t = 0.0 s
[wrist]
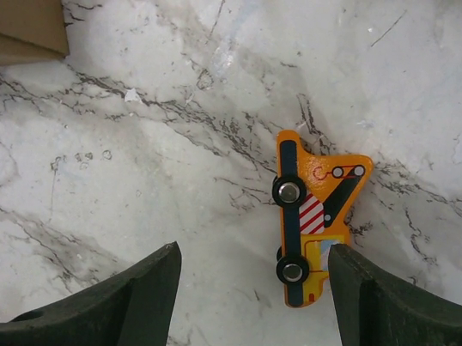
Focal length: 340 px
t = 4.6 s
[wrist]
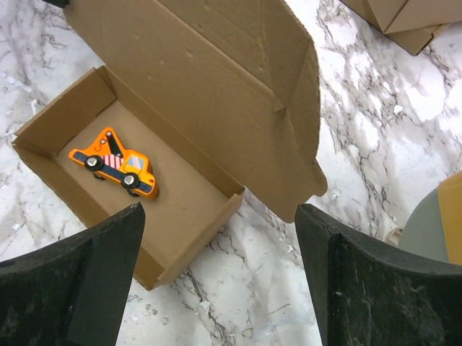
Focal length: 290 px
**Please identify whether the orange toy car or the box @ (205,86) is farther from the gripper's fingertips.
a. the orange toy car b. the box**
a. the orange toy car

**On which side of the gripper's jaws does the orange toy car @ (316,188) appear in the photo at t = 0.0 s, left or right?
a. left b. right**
b. right

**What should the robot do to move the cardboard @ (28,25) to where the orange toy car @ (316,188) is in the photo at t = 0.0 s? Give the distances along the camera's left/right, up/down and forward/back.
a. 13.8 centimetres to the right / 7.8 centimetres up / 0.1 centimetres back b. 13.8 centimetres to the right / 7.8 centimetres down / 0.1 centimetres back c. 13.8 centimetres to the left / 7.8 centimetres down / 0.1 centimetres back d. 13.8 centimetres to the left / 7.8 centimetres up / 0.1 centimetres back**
b. 13.8 centimetres to the right / 7.8 centimetres down / 0.1 centimetres back

